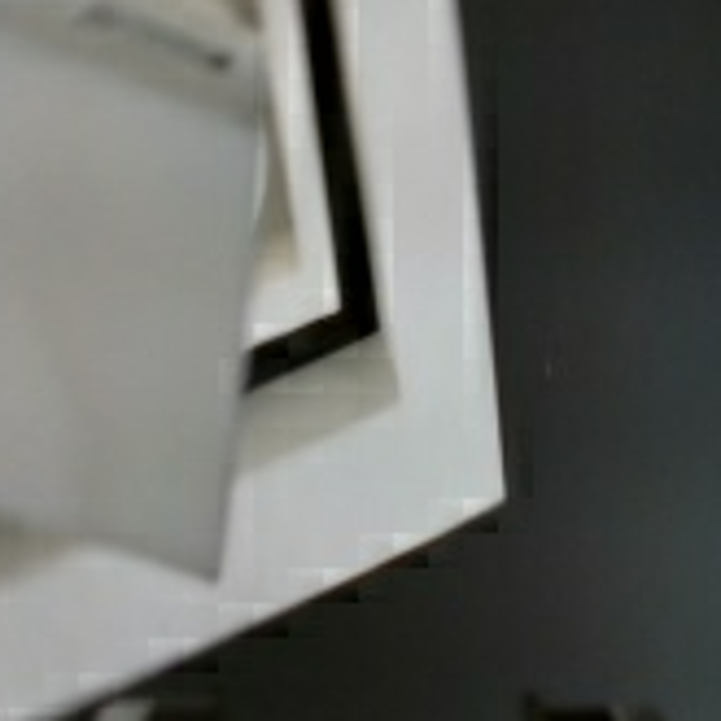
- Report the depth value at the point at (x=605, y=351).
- 18.3 cm
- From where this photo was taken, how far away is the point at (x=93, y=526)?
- 7.3 cm
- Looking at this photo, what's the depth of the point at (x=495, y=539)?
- 18.8 cm
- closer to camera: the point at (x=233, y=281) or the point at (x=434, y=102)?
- the point at (x=233, y=281)
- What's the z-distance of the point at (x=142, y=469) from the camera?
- 7.3 cm
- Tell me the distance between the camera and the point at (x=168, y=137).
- 6.7 cm
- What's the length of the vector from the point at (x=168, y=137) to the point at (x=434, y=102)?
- 7.7 cm
